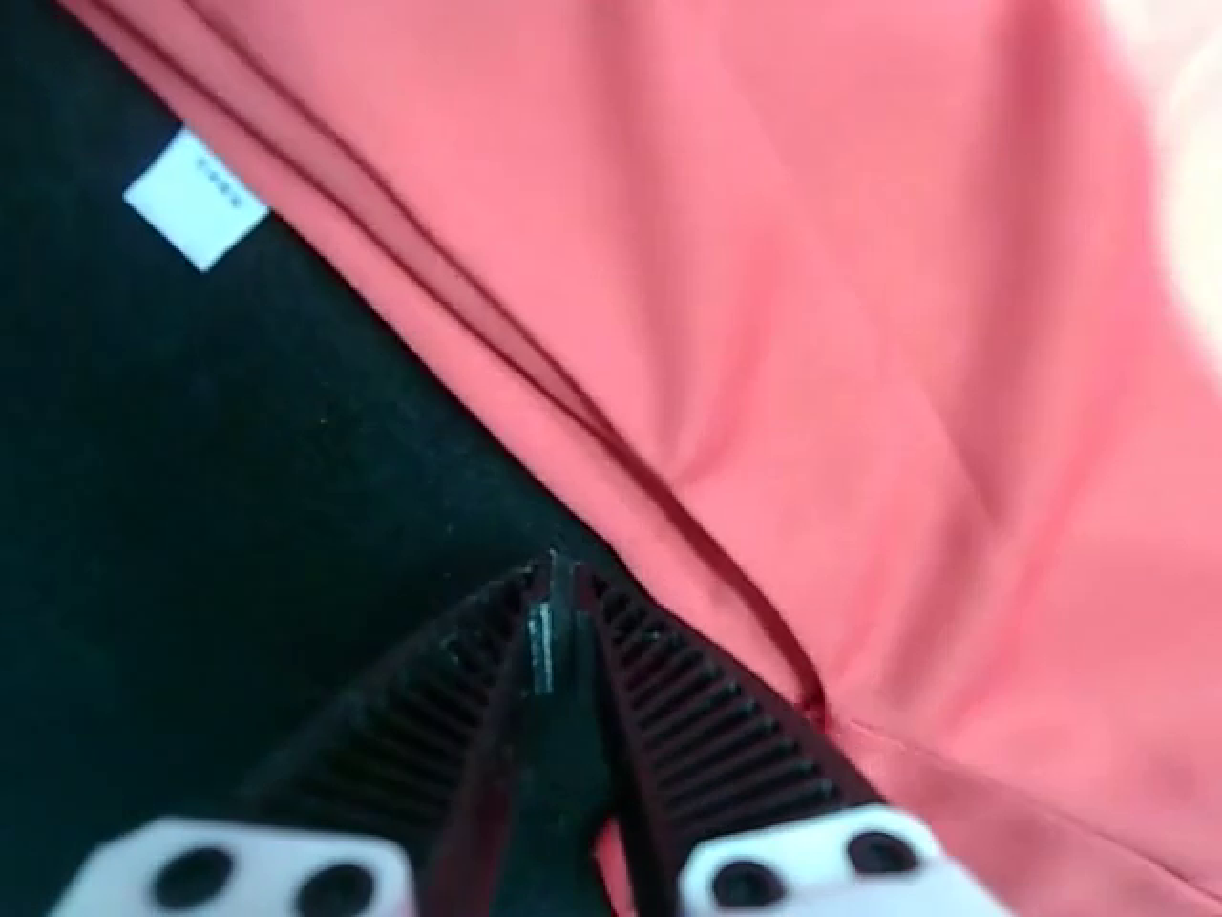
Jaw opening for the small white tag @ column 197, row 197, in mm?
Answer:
roughly 18 millimeters
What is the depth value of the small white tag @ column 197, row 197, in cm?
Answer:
roughly 14.4 centimeters
